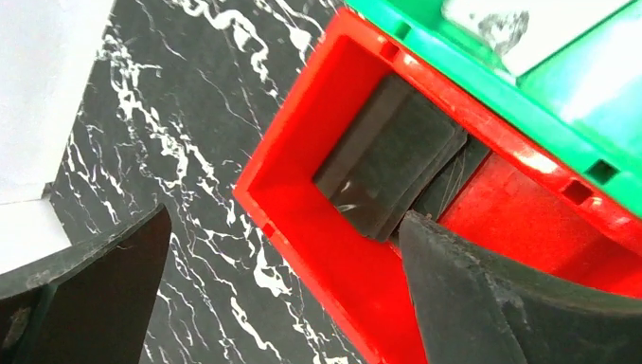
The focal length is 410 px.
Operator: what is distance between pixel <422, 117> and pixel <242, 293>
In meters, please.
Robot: 0.219
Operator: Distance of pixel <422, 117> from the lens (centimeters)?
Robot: 23.1
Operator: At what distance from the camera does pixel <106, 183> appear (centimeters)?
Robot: 47.2
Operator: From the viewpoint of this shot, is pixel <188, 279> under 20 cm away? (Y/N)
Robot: N
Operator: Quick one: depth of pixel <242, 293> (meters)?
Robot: 0.353
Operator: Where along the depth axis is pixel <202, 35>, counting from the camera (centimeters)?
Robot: 35.5
